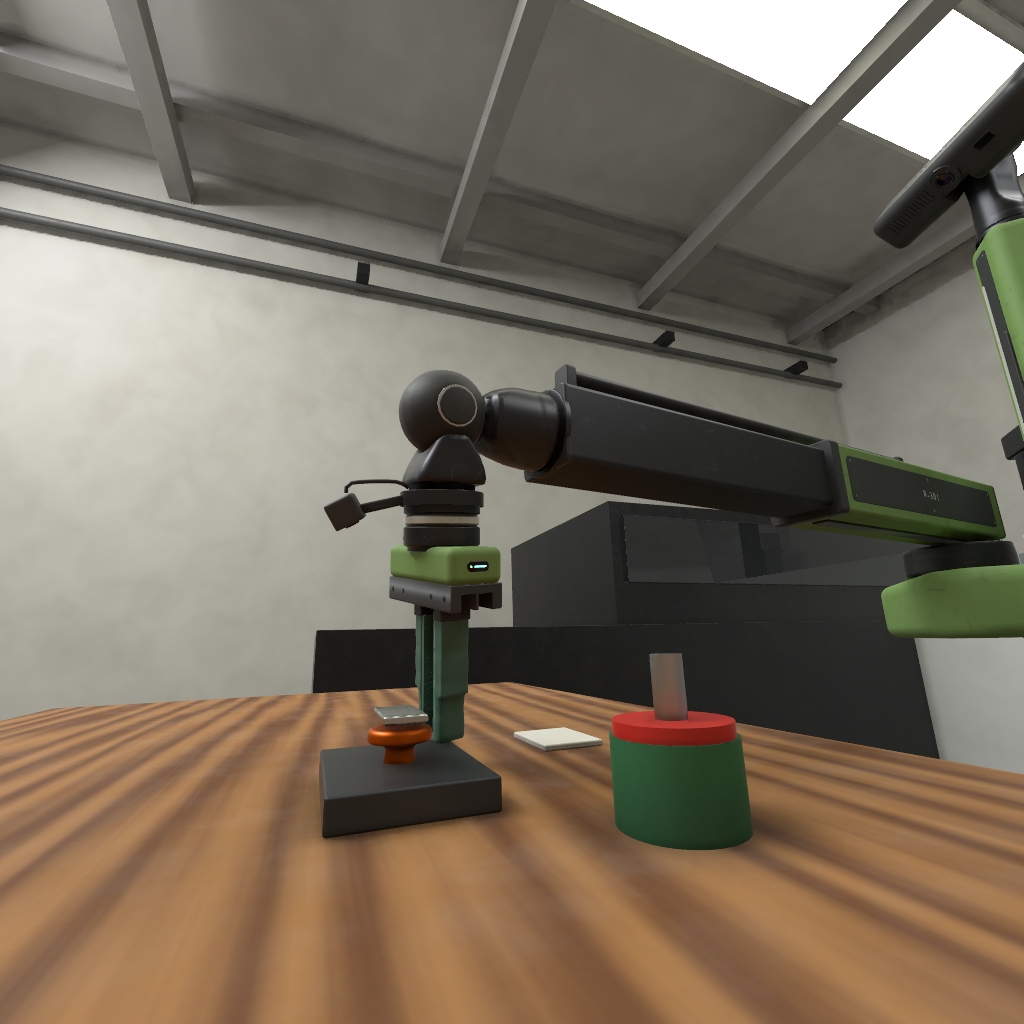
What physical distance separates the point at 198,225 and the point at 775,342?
6179mm

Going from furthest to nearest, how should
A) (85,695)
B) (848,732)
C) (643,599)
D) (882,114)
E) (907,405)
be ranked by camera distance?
(907,405), (882,114), (85,695), (848,732), (643,599)

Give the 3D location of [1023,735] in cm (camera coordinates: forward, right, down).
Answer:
(230.3, 229.5, 100.3)

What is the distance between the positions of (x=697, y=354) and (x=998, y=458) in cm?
296.8

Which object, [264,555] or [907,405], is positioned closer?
[264,555]

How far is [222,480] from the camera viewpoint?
375.0 centimetres

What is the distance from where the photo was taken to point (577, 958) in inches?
6.37

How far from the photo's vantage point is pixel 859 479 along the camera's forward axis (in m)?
0.654

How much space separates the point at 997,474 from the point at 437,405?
21.314 feet

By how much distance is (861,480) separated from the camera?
0.656 metres

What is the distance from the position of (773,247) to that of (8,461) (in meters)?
6.686

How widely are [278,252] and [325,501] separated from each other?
2.194 metres

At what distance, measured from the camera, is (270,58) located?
3444 mm

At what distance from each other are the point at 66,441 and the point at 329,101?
119.25 inches

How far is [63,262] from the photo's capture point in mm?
3721

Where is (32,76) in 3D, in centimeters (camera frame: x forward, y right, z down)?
(336.5, -314.4, -285.6)

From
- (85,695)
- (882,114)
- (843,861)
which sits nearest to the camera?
(843,861)

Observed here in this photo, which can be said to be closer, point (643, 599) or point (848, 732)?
point (643, 599)

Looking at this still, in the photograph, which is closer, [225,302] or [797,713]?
[797,713]

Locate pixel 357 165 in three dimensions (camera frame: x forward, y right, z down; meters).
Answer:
(4.053, -1.220, -2.737)

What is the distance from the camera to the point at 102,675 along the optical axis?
3.238 m

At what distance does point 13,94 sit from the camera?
3.622m

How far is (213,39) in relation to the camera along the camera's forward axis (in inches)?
131.02
